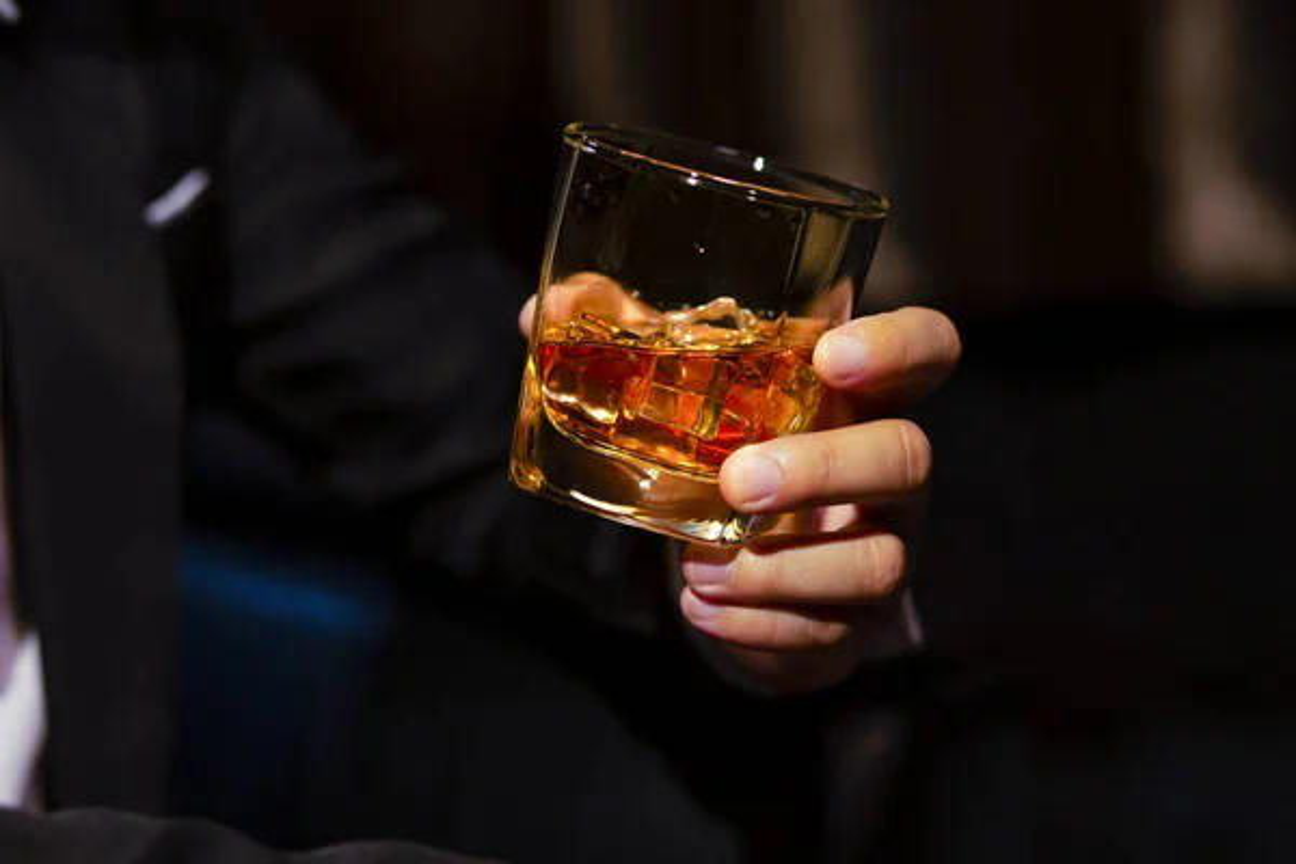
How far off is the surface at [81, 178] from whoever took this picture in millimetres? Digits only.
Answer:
692
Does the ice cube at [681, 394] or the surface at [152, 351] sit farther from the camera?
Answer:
surface at [152, 351]
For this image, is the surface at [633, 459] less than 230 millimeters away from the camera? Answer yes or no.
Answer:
no
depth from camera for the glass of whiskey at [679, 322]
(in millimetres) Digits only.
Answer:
530
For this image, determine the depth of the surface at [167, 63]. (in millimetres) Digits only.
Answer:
748
